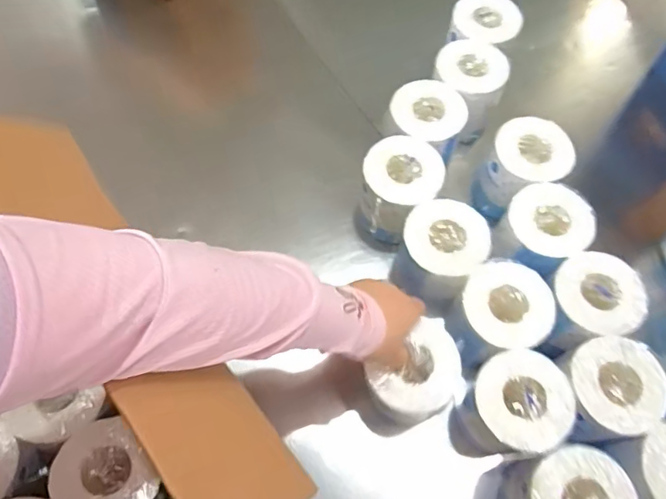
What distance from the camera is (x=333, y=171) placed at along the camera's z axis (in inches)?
46.28

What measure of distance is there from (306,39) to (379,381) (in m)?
0.778

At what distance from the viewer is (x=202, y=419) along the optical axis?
14.03 inches

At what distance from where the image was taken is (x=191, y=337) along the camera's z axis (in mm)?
331

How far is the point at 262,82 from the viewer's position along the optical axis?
111.4 centimetres

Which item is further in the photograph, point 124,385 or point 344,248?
point 344,248

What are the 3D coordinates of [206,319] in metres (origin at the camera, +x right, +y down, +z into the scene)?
(-0.081, 0.045, 0.331)

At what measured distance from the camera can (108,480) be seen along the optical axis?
0.490 meters

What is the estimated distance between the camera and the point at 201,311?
1.064 feet

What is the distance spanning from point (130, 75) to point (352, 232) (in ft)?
2.322

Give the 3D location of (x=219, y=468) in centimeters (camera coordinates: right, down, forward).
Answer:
(-7.4, 14.4, 33.9)

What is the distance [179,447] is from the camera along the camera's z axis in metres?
0.331

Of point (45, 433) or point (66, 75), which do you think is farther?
point (66, 75)

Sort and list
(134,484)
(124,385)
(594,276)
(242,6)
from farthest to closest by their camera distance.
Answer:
(242,6), (594,276), (134,484), (124,385)

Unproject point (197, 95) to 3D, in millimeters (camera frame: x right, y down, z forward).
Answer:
(-301, -342, 1143)

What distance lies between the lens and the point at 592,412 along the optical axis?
51.5 cm

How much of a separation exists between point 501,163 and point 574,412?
1.013ft

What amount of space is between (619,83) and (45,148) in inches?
33.90

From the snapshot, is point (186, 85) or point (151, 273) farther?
point (186, 85)

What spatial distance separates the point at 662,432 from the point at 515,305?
0.598ft

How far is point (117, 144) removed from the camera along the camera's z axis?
1.184m

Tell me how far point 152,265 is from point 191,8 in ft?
2.885

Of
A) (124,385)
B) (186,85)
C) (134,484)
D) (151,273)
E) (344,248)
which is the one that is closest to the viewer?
(151,273)
